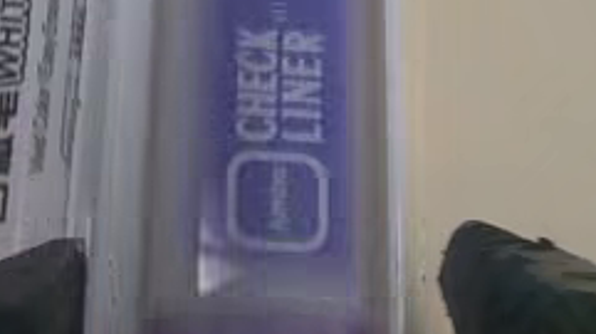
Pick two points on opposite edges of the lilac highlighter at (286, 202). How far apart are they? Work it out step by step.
Real span ≈ 2.5 cm
Edge pixels: (152, 202), (377, 202)
Span in the image = 377 - 152 = 225 px
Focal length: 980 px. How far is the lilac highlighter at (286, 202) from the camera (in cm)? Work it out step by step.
Depth = focal length × real span / span in the image = 980 × 2.5 / 225 = 10.9 cm
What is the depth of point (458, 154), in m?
0.128
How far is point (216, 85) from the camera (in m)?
0.111
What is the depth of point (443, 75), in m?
0.131
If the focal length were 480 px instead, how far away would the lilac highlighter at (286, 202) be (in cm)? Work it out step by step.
Depth = focal length × real span / span in the image = 480 × 2.5 / 225 = 5.3 cm
